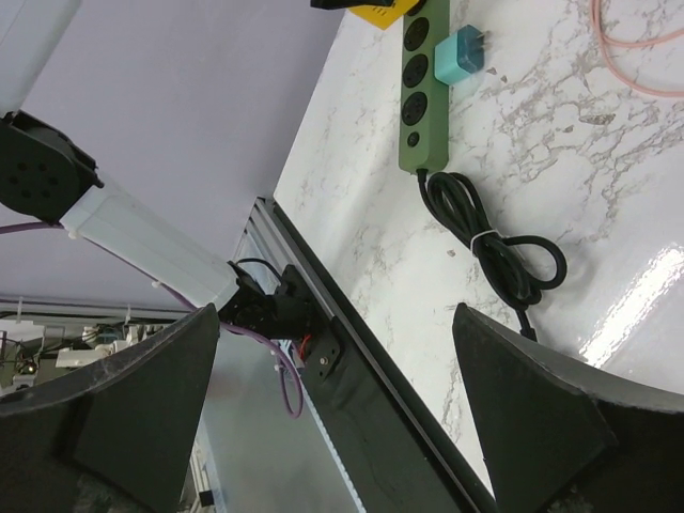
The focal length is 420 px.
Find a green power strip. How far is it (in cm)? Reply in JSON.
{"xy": [423, 130], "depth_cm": 43.5}
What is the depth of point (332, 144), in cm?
62.8
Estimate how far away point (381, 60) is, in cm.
55.8
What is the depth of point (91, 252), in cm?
73.8
